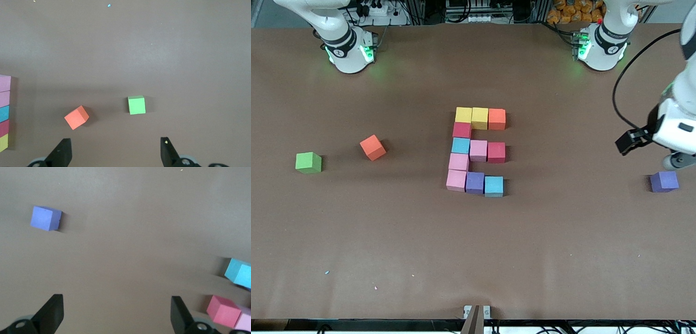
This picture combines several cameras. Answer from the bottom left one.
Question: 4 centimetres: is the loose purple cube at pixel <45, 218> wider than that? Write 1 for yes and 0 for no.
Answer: 1

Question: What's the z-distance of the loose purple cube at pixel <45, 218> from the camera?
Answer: The loose purple cube at pixel <45, 218> sits about 52.3 centimetres away.

